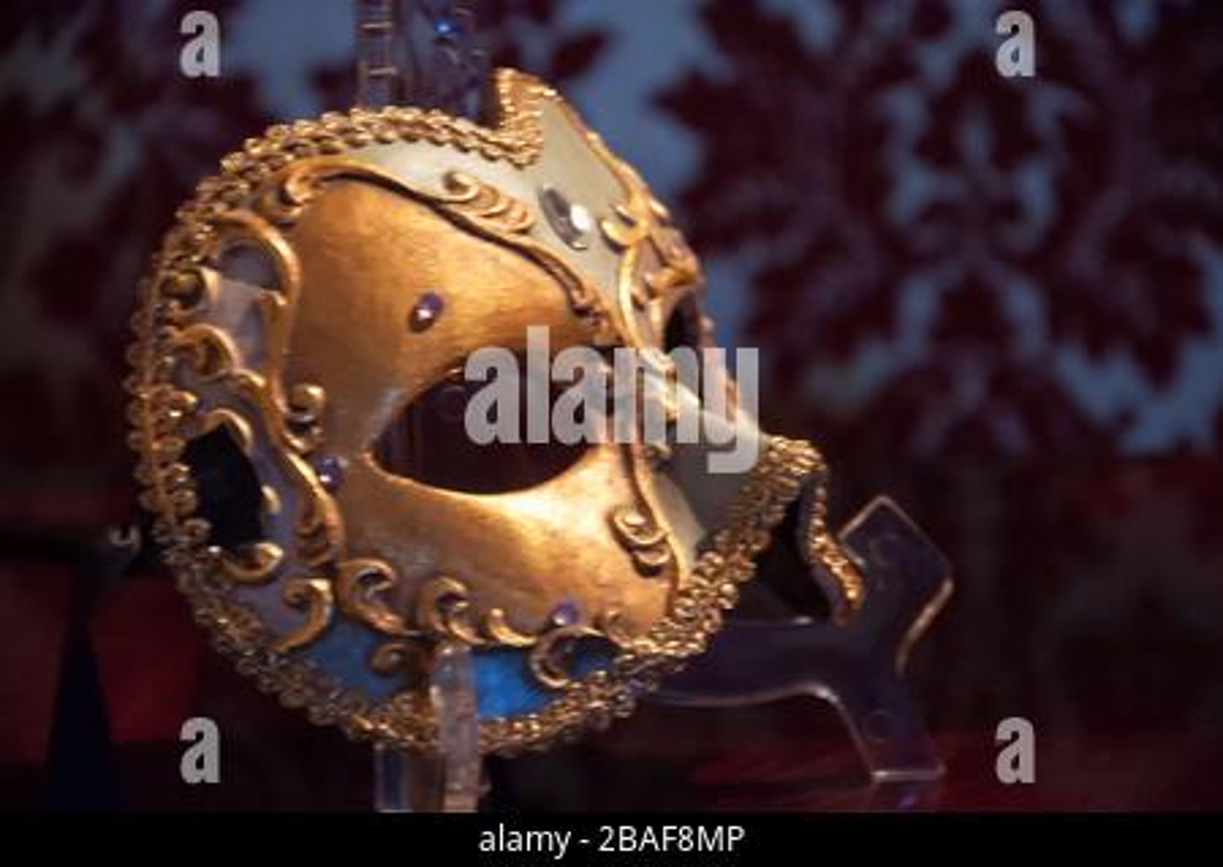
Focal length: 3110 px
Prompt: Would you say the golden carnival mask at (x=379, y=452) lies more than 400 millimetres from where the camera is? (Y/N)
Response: Y.

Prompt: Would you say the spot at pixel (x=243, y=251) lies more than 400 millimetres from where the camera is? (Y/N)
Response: Y.

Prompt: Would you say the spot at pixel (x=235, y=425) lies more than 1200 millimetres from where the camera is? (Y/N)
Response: N.

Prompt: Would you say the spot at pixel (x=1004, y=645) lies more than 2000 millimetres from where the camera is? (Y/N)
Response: N.

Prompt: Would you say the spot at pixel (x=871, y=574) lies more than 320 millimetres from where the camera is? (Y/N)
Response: Y.

